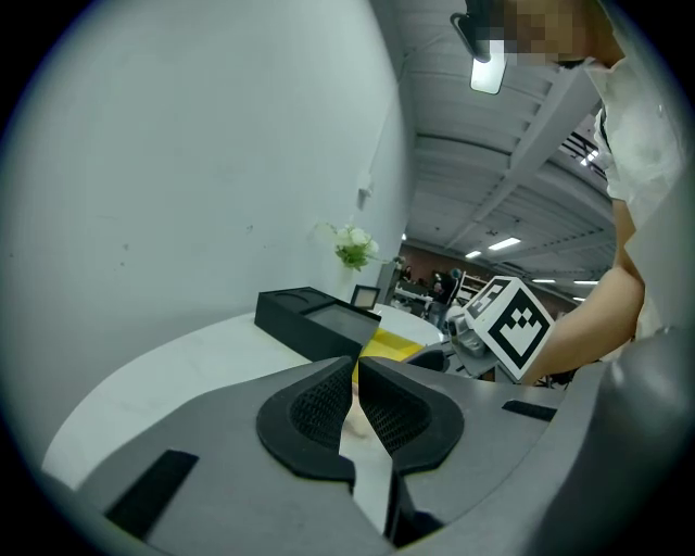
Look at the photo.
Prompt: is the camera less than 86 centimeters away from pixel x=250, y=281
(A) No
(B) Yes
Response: B

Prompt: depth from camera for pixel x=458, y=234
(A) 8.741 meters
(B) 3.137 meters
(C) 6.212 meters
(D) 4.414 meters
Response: B

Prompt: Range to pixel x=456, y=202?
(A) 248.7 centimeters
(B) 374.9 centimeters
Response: A

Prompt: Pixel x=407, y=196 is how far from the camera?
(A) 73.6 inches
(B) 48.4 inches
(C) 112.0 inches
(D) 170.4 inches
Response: A

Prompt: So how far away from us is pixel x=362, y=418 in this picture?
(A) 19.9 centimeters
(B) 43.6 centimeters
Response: A

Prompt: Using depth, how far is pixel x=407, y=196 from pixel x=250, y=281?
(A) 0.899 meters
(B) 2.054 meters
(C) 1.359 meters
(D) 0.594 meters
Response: B

